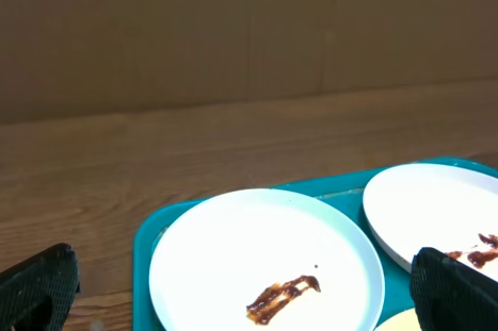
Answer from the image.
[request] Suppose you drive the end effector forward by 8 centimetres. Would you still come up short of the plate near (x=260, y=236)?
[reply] yes
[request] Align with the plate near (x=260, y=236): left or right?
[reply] right
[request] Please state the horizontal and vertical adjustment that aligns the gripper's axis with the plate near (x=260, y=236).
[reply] right 1.5 centimetres, then down 15.9 centimetres
